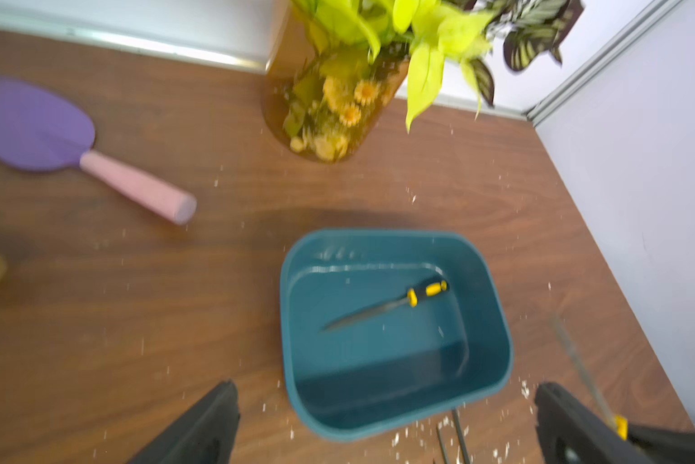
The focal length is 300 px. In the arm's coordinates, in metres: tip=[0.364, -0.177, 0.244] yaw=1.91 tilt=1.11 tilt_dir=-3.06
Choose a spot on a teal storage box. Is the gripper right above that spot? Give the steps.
Teal storage box: at (389, 370)
Going straight down, the gripper lands at: (264, 415)
Gap right in the picture ≈ 0.121 m
Gap up in the picture ≈ 0.041 m
Picture right, in the arm's axes = (cos(yaw), sin(yaw)) = (cos(1.91), sin(1.91)) = (-0.333, 0.943)
Picture up, in the arm's axes = (-sin(yaw), cos(yaw)) = (-0.943, -0.333)
Move = gap right × picture right + gap up × picture up = 0.121 × (-0.333, 0.943) + 0.041 × (-0.943, -0.333) = (-0.079, 0.100) m
Target = tip + move = (0.364, -0.177) + (-0.079, 0.100) = (0.285, -0.077) m
Distance to move = √((-0.079)² + 0.100²) = 0.127 m
Lined up (within 0.02 m)? 0.127 ≥ 0.02, so no
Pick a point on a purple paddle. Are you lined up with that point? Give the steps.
Purple paddle: at (21, 123)
Going straight down, the gripper lands at: (264, 415)
Gap right in the picture ≈ -0.249 m
Gap up in the picture ≈ 0.202 m
Picture right, in the arm's axes = (cos(yaw), sin(yaw)) = (cos(1.91), sin(1.91)) = (-0.333, 0.943)
Picture up, in the arm's axes = (-sin(yaw), cos(yaw)) = (-0.943, -0.333)
Move = gap right × picture right + gap up × picture up = -0.249 × (-0.333, 0.943) + 0.202 × (-0.943, -0.333) = (-0.108, -0.302) m
Target = tip + move = (0.364, -0.177) + (-0.108, -0.302) = (0.256, -0.479) m
Distance to move = √((-0.108)² + (-0.302)²) = 0.321 m
Lined up (within 0.02 m)? 0.321 ≥ 0.02, so no
